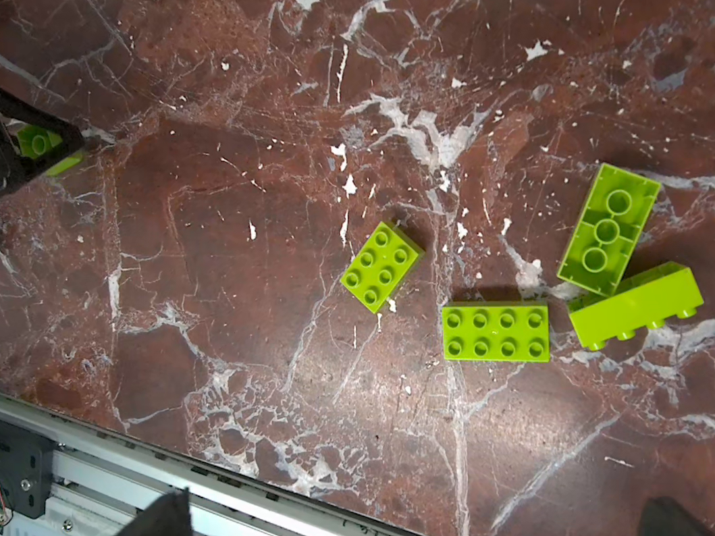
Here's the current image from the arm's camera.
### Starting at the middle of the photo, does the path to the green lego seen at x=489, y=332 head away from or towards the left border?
away from

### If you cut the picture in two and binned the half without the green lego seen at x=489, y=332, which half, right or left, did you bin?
left

